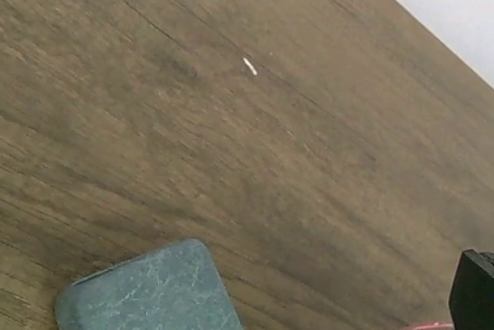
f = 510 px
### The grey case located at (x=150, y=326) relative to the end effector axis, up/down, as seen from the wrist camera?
down 8.9 centimeters

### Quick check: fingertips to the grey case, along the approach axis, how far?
around 6.9 centimeters

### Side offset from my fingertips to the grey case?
left 2.6 centimeters

